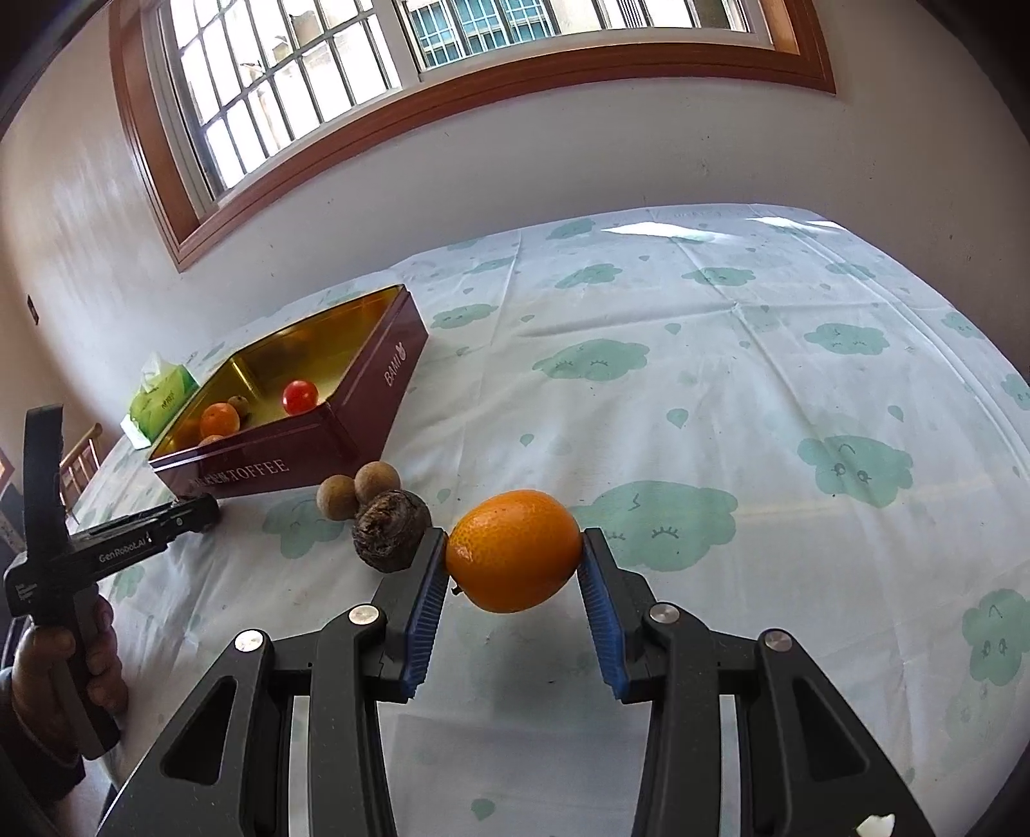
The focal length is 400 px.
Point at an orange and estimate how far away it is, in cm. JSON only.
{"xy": [516, 547], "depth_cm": 10.1}
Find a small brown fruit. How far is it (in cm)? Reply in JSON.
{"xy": [338, 501], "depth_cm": 18.2}
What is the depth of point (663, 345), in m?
0.231
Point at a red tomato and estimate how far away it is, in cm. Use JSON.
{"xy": [302, 393], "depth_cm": 27.6}
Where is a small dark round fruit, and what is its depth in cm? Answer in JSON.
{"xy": [391, 527], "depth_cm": 15.4}
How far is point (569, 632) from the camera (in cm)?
12.5
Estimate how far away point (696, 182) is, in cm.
50.7
